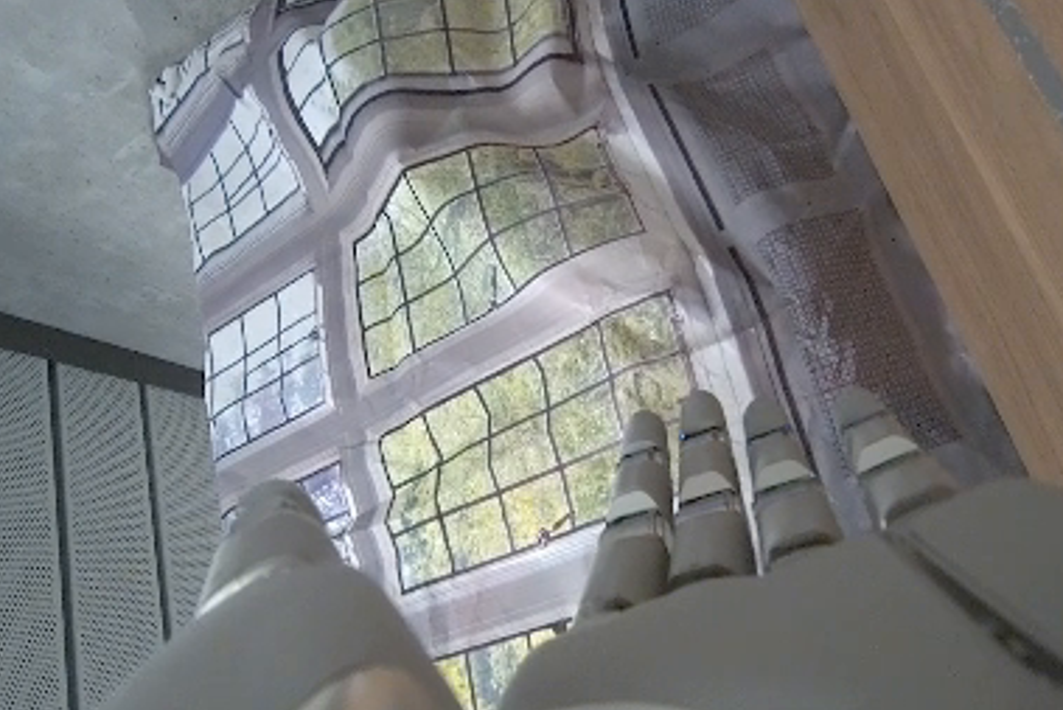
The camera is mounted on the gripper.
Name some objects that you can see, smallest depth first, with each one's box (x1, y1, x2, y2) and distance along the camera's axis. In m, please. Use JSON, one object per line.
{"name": "perforated grey panel", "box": [760, 210, 959, 446], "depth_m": 0.513}
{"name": "grid window", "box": [381, 295, 690, 589], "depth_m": 0.578}
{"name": "perforated grey panel", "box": [673, 51, 833, 202], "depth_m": 0.588}
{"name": "grid window", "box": [353, 129, 642, 376], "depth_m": 0.620}
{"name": "grid window", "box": [222, 463, 359, 567], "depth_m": 0.705}
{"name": "grid window", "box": [205, 272, 328, 457], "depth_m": 0.761}
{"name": "grid window", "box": [185, 93, 303, 269], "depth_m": 0.849}
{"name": "perforated grey panel", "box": [146, 387, 222, 631], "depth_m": 1.589}

